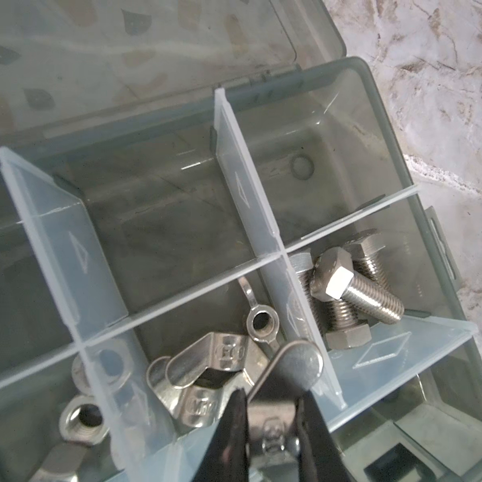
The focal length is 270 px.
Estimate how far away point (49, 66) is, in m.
0.138
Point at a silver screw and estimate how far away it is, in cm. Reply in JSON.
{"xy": [338, 283], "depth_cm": 12.5}
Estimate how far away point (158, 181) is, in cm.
14.3
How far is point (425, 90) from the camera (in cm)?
19.6
